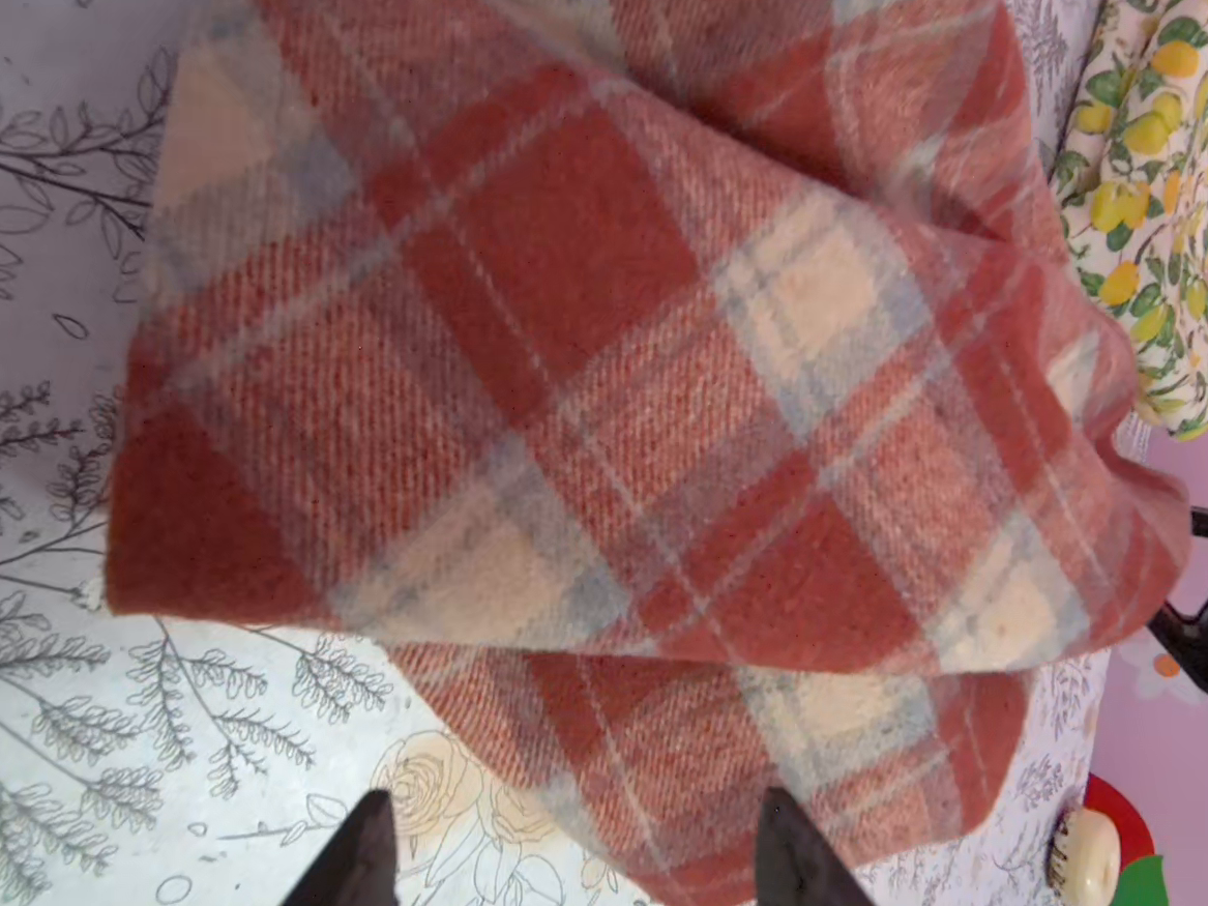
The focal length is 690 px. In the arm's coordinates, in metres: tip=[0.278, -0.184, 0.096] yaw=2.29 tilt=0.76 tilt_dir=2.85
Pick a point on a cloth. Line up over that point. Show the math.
Cloth: pixel (632, 377)
Going straight down, the gripper lands at: (337, 632)
Error right in the image ≈ 0.035 m
Error up in the image ≈ 0.055 m
Image right, in the arm's axes = (cos(yaw), sin(yaw)) = (cos(2.29), sin(2.29)) = (-0.659, 0.752)
Image up, in the arm's axes = (-sin(yaw), cos(yaw)) = (-0.752, -0.659)
Move = error right × image right + error up × image up = 0.035 × (-0.659, 0.752) + 0.055 × (-0.752, -0.659) = (-0.064, -0.010) m
Goal = tip + move = (0.278, -0.184) + (-0.064, -0.010) = (0.214, -0.194) m
Distance to move = √((-0.064)² + (-0.010)²) = 0.065 m
Lined up before moving (within 0.02 m)? 0.065 ≥ 0.02, so no
